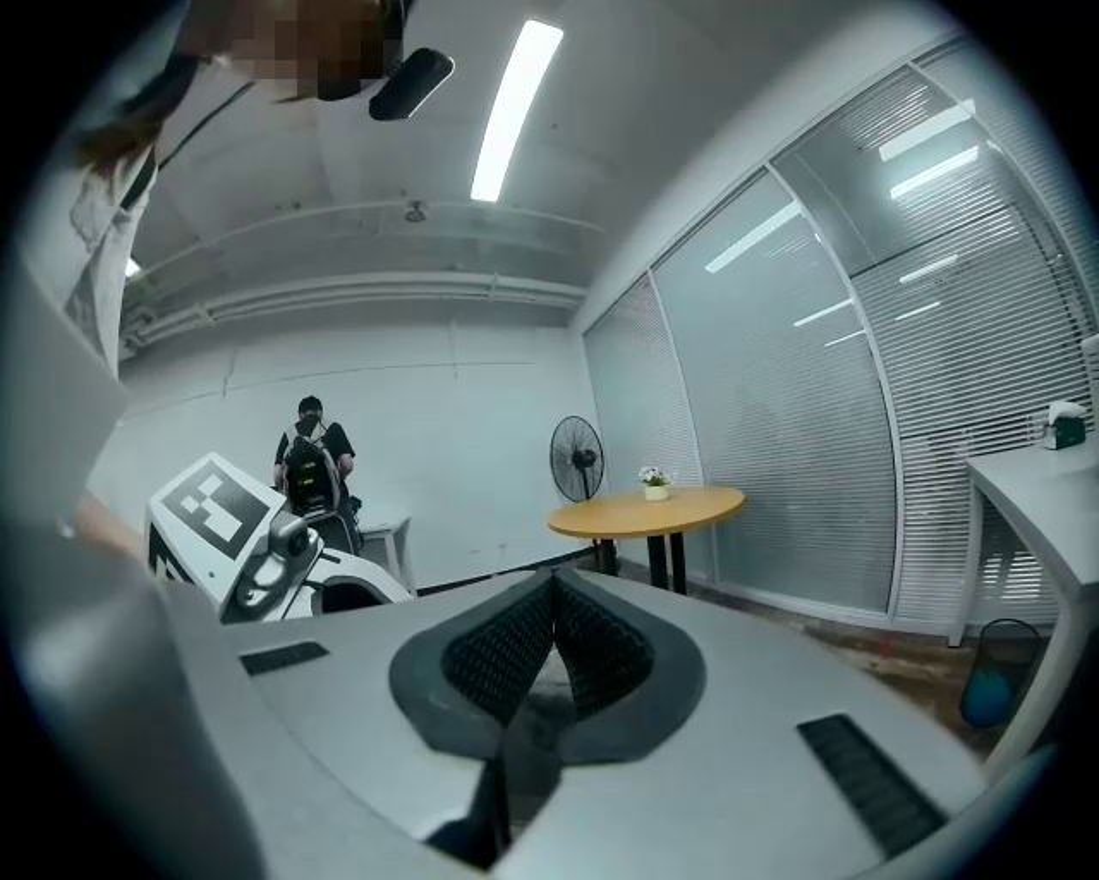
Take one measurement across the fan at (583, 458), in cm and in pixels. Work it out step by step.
Actual size ≈ 49.9 cm
Opposite edges: (550, 458), (603, 458)
Apparent size = 603 - 550 = 53 px
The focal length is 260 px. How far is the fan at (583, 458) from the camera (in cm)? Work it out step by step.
Distance from the camera = focal length · actual size / apparent size = 260 · 49.9 / 53 = 244.8 cm
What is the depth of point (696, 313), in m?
1.479
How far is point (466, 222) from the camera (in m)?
2.085
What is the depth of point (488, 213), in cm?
203.9
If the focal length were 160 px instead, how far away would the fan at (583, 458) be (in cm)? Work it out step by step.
Distance from the camera = focal length · actual size / apparent size = 160 · 49.9 / 53 = 150.6 cm
